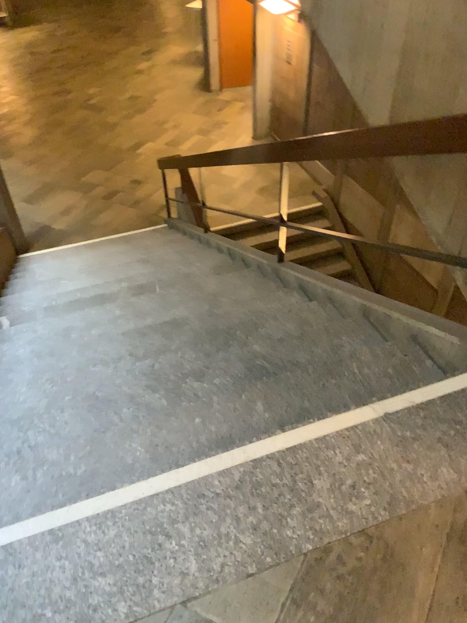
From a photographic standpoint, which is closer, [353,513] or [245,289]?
[353,513]

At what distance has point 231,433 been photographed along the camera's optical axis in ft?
5.68

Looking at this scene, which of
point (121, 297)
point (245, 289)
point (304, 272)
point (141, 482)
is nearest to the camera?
point (141, 482)

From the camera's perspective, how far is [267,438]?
1.58 metres

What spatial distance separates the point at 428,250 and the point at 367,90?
81cm

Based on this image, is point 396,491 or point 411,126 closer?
point 396,491

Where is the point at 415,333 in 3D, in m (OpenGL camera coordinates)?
(0.75, -0.12, -2.11)

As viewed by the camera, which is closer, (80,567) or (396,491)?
(80,567)

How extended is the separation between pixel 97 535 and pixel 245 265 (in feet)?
8.51

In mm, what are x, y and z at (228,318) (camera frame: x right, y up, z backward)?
(-21, -75, -2764)

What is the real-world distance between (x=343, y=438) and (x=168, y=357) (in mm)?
1068

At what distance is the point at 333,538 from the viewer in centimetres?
133

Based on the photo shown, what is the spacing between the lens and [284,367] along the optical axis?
2105 millimetres

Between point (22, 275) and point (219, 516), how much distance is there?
13.4ft

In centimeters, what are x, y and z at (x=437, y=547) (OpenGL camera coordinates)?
(52, -62, -131)

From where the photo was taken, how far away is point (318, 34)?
101 inches

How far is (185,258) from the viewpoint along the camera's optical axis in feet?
14.5

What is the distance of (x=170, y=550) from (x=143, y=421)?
61 centimetres

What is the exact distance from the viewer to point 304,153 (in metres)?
2.46

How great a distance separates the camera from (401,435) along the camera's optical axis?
1555 mm

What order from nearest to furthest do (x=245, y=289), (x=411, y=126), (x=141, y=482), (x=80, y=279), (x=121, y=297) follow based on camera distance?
(x=141, y=482) < (x=411, y=126) < (x=245, y=289) < (x=121, y=297) < (x=80, y=279)

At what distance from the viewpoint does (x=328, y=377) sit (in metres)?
1.97

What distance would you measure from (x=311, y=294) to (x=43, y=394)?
4.80ft
